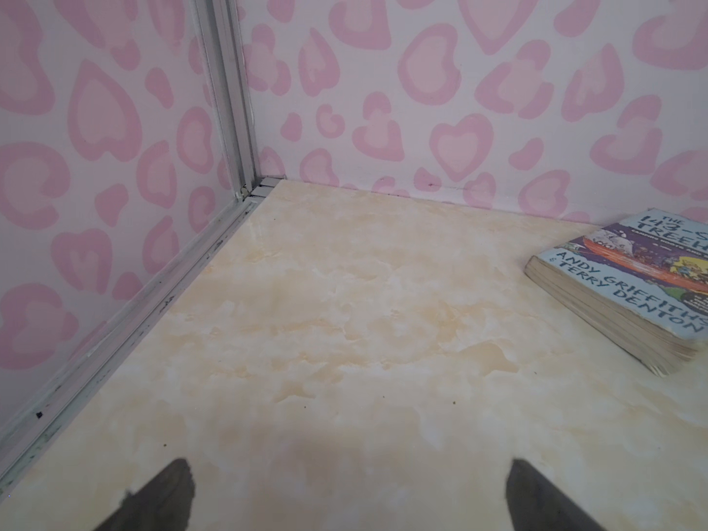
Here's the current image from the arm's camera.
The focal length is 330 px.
- fingertip-to-colourful paperback book distance (inches): 13.4
